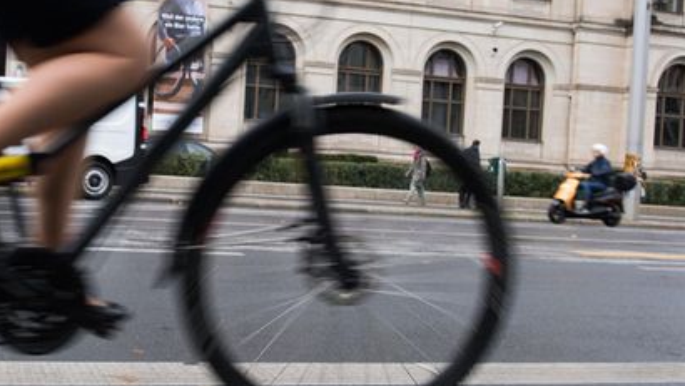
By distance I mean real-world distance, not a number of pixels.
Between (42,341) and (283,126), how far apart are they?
0.83m

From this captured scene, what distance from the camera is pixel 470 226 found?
2.82 metres

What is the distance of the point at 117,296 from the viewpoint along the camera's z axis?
15.5ft

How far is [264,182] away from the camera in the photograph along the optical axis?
8.62ft

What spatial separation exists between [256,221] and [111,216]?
446 millimetres

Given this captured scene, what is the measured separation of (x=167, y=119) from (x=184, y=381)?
116 cm

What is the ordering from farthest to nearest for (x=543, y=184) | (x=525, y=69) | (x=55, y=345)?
(x=525, y=69), (x=543, y=184), (x=55, y=345)

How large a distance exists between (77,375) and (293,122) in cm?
132

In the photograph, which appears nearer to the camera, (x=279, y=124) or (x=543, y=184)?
(x=279, y=124)

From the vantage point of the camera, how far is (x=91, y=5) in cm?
213

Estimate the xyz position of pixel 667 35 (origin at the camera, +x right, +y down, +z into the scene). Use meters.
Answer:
(11.45, -5.69, 35.44)

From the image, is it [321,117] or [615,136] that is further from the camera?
[615,136]

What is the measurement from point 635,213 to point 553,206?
401 centimetres

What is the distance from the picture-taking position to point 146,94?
2482mm

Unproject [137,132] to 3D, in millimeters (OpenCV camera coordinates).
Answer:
(-533, -155, 2410)

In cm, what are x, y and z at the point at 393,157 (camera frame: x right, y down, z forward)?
(12, -9, 244)

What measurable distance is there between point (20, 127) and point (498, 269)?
140cm

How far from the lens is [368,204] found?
2716 mm

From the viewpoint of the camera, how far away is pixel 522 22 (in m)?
33.7

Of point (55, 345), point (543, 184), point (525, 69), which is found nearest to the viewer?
point (55, 345)

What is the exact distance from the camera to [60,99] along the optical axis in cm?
215

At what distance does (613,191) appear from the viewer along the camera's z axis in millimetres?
21652
